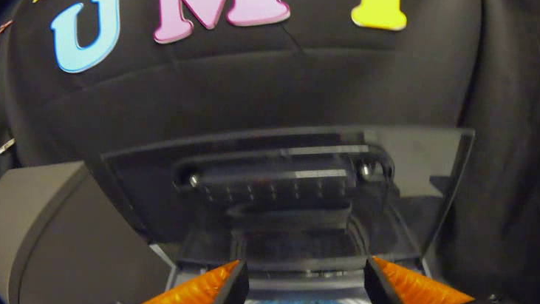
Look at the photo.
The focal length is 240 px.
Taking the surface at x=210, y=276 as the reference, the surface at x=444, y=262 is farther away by 0.522 meters.
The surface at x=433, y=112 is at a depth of 0.640 meters.
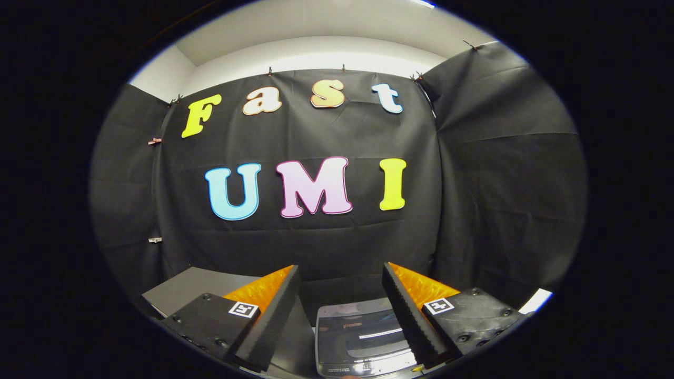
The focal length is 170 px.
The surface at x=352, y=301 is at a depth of 0.852 meters.
